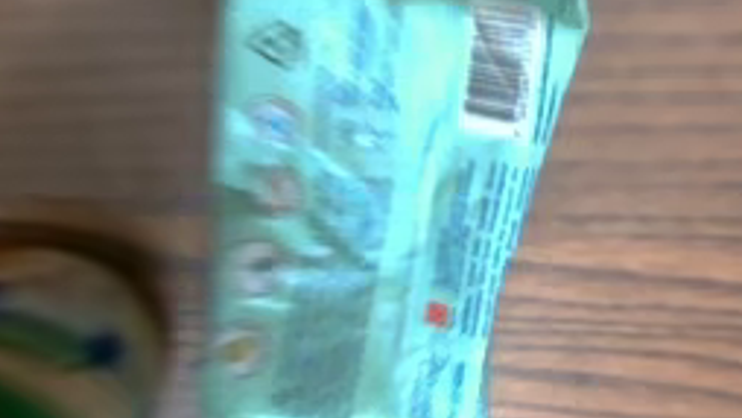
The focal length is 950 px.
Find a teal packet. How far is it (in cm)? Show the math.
Location: (395, 80)
Edge pixels: (215, 172), (525, 212)
Apparent size = √((525 − 215)² + (212 − 172)²) = 313 px
True size ≈ 6.8 cm
Depth = focal length × true size / apparent size = 950 × 6.8 / 313 = 20.6 cm
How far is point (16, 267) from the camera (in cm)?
22.3
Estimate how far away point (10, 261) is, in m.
0.23
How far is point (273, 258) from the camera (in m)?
0.21
